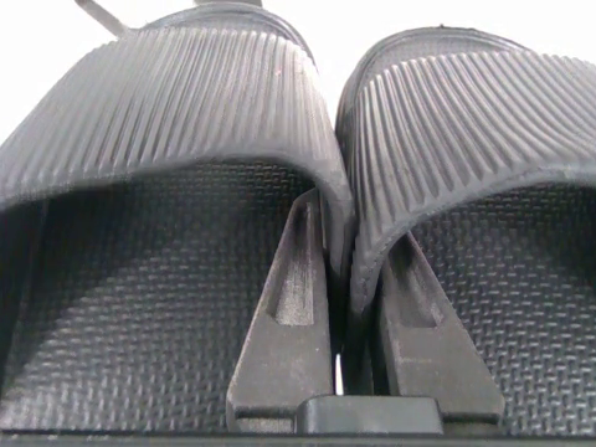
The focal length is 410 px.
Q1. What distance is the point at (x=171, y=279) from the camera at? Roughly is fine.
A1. About 107 mm.

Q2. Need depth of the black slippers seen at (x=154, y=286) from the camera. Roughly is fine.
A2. About 107 mm.

